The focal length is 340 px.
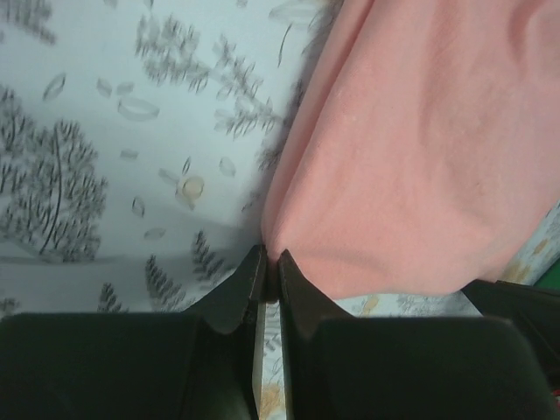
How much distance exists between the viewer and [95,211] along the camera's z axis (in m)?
0.11

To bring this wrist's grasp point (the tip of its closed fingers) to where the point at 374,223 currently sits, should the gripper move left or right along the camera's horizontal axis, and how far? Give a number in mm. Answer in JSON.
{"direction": "right", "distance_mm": 51}

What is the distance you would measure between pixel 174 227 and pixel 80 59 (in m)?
0.06

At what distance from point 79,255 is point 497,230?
238mm

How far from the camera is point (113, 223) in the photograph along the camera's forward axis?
4.41 inches

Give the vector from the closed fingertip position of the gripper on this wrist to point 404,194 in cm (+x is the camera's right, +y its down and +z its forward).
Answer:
(6.7, -2.7, 2.0)

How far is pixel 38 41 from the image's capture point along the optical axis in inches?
3.21

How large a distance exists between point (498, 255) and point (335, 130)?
204mm

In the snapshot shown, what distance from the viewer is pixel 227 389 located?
0.202 ft

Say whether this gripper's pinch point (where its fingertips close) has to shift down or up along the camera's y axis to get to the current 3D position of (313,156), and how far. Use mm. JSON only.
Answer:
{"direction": "up", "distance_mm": 40}

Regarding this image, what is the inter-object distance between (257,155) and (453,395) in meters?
0.11

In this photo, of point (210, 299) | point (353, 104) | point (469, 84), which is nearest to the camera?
point (210, 299)

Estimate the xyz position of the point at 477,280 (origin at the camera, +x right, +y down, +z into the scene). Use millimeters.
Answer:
(163, 54, 271)

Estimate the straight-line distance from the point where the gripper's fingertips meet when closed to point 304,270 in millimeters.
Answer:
20

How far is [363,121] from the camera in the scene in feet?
0.45

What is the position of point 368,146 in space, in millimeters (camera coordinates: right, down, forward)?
(41, -28, 146)

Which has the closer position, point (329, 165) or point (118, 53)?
point (118, 53)

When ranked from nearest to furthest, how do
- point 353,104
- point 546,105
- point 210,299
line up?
point 210,299
point 353,104
point 546,105

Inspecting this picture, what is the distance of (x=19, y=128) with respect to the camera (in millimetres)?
87

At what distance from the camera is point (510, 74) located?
0.562 ft

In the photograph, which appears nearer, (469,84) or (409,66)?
(409,66)

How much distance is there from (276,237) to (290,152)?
0.03 m

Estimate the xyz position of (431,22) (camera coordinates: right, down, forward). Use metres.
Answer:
(0.063, -0.075, 0.134)

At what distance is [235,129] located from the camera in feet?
0.39

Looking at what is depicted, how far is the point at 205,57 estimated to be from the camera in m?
0.10

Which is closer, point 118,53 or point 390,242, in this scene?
point 118,53

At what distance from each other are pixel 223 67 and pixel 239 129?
21mm
